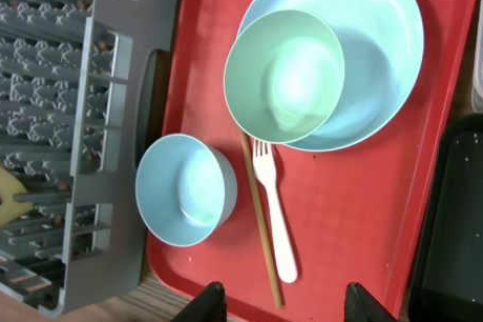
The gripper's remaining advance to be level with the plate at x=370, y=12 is 27.7 centimeters.
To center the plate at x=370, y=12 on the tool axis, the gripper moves 7.8 centimeters right and 7.6 centimeters up.
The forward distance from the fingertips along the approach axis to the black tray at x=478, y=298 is 15.1 centimeters.
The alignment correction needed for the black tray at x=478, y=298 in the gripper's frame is 16.7 centimeters right and 15.0 centimeters down.
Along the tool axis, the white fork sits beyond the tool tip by 26.2 centimeters.
